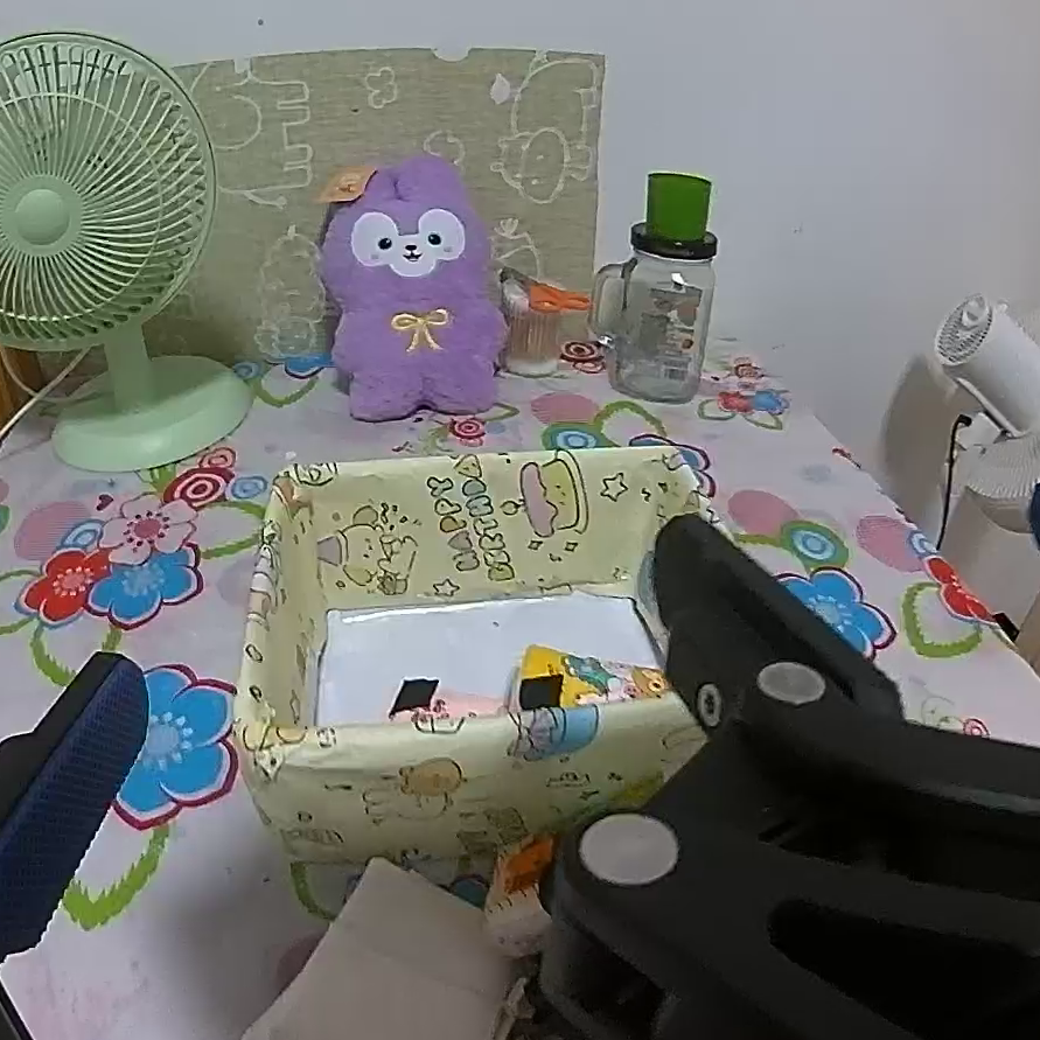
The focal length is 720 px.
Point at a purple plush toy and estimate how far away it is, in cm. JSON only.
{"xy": [405, 256], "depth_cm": 54.4}
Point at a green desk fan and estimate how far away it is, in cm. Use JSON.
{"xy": [55, 178], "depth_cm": 35.7}
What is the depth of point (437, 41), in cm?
54.4
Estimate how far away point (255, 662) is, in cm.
23.4
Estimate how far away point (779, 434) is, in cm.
53.8
